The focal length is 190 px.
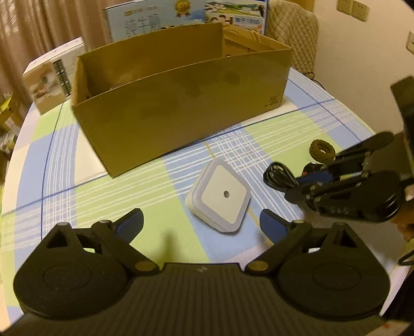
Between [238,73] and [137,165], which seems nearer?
[238,73]

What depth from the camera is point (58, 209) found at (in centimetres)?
22.2

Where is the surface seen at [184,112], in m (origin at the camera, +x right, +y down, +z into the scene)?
(-0.023, -0.066, 0.242)

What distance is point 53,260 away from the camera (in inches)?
1.96

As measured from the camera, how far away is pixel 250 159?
276mm

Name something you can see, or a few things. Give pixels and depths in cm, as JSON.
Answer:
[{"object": "open cardboard box", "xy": [179, 95], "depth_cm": 21.7}, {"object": "white carton", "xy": [49, 77], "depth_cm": 32.4}, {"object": "white square night light", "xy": [221, 197], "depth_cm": 19.4}, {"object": "quilted chair", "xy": [292, 34], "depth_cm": 63.7}]

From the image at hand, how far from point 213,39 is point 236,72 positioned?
0.231 m

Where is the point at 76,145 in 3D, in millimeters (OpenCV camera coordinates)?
(-233, -35, 301)

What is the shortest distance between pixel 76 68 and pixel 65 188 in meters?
0.190

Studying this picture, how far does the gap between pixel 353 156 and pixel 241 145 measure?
168 millimetres

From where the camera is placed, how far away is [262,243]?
0.199 m

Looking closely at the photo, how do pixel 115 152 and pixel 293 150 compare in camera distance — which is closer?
pixel 115 152

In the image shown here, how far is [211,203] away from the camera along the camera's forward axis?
7.25 inches

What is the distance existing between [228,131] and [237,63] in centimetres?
11.7

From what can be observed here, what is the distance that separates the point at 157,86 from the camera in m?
0.193

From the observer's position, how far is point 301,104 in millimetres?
369

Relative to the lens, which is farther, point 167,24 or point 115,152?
point 167,24

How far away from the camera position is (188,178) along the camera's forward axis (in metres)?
0.257
